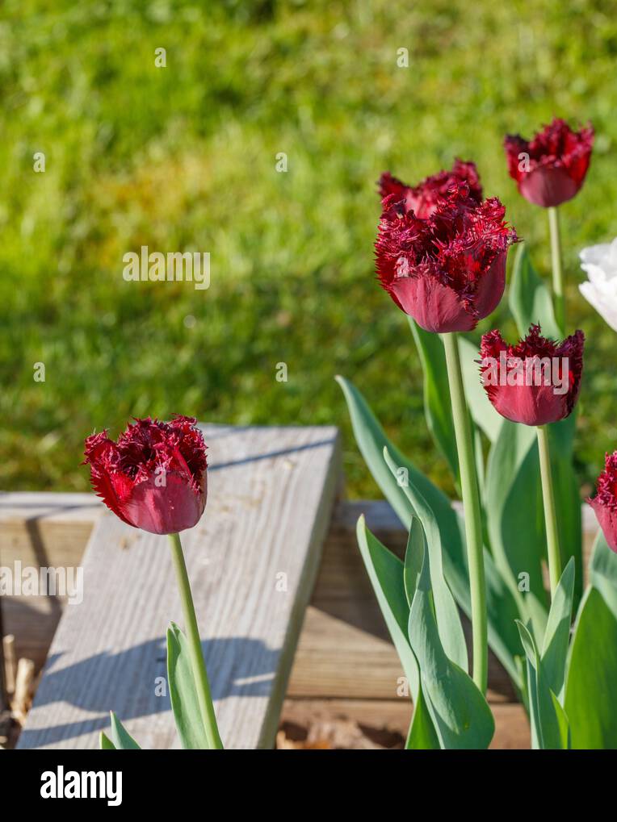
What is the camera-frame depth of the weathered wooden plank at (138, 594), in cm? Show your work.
Opposite edges: (229, 425), (144, 747)
Actual size parallel to the image plane ≈ 17.9 cm
Apparent size = √((229 - 144)² + (747 - 425)²) = 333 px
Focal length ≈ 4200 px
Distance = focal length · actual size / apparent size = 4200 · 17.9 / 333 = 225.8 cm
